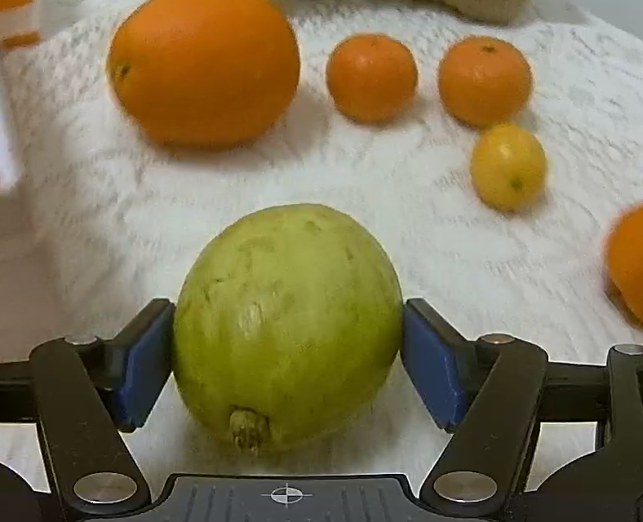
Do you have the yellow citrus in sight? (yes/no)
yes
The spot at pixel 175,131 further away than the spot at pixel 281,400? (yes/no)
yes
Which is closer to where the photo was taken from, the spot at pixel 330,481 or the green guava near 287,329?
spot at pixel 330,481
